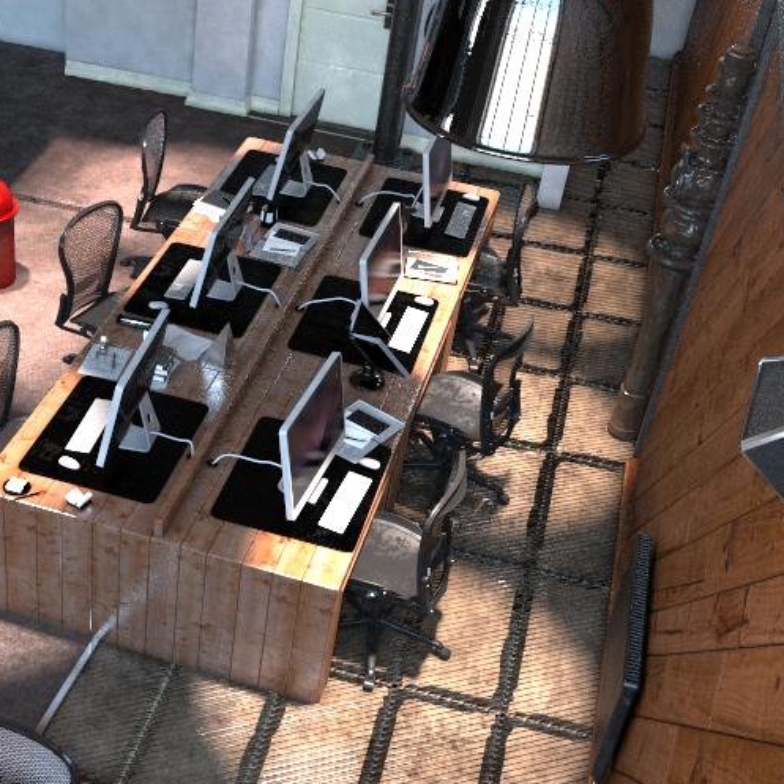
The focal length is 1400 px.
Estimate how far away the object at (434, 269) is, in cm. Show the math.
Edges: (404, 263), (458, 271)
True size ≈ 32.3 cm
Size in the image = √((458 - 404)² + (271 - 263)²) = 55 px
Depth = focal length × true size / size in the image = 1400 × 32.3 / 55 = 822.2 cm
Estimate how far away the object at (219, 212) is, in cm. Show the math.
Edges: (209, 221), (246, 187)
True size ≈ 30.9 cm
Size in the image = √((246 - 209)² + (221 - 187)²) = 50 px
Depth = focal length × true size / size in the image = 1400 × 30.9 / 50 = 865.2 cm
